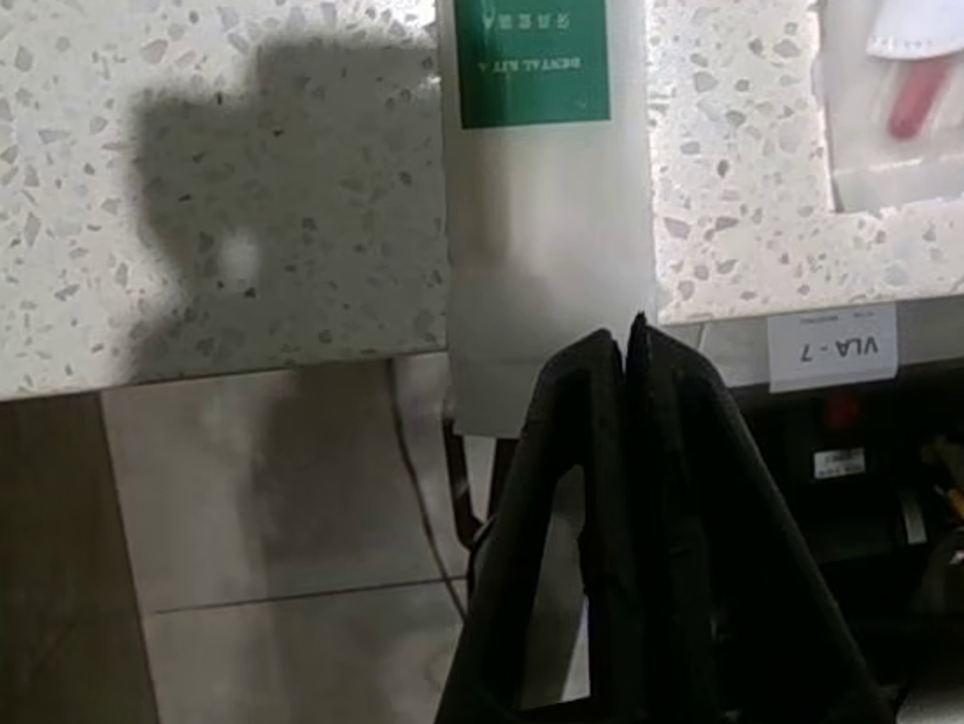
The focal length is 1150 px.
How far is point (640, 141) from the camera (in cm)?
21.5
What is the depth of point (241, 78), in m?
0.213
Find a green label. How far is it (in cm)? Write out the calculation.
Location: (524, 4)
Opposite edges: (457, 47), (606, 39)
Apparent size = sqrt((606 - 457)^2 + (47 - 39)^2) = 149 px
Real size: about 2.7 cm
Distance from the camera = focal length * real size / apparent size = 1150 * 2.7 / 149 = 20.8 cm
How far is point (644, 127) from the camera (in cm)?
21.5
